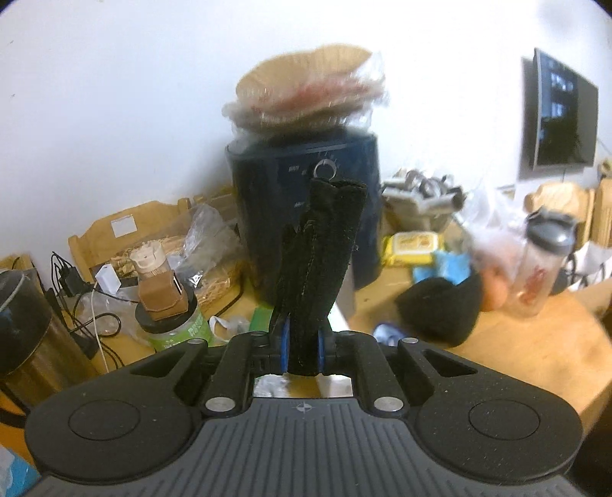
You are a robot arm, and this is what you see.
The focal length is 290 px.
- From the viewpoint of this shot, is the green-lidded jar at pixel (173, 321) under 70 cm away?
- Yep
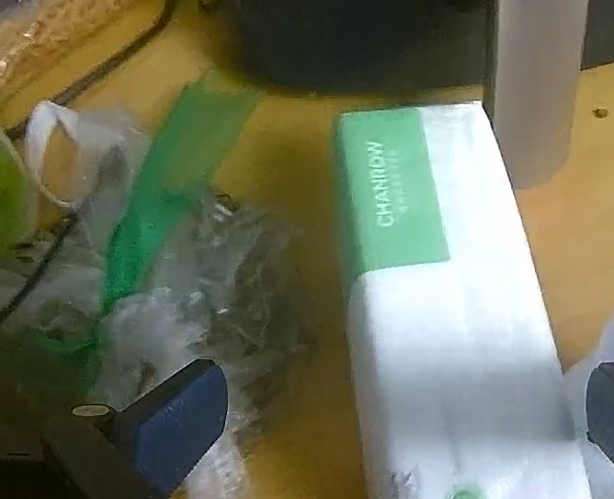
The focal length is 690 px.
- From the viewpoint of this shot, is the point at (391, 257) under 40 cm away?
- Yep
